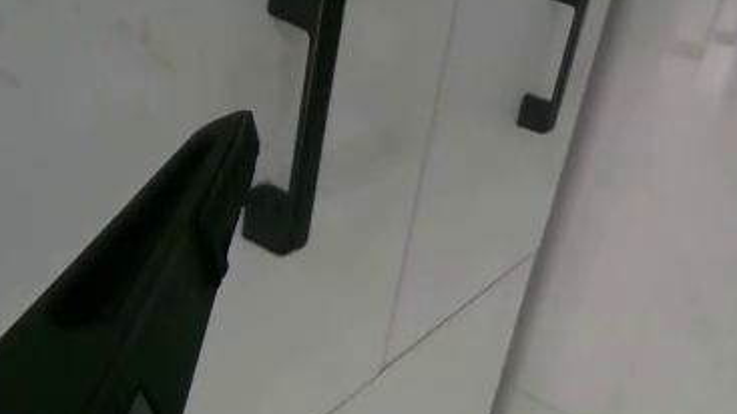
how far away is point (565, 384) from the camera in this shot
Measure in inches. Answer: 26.5
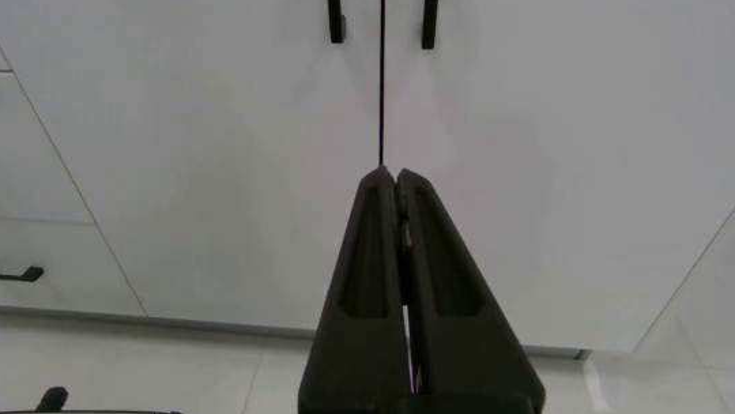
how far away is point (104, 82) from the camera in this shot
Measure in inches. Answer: 17.9
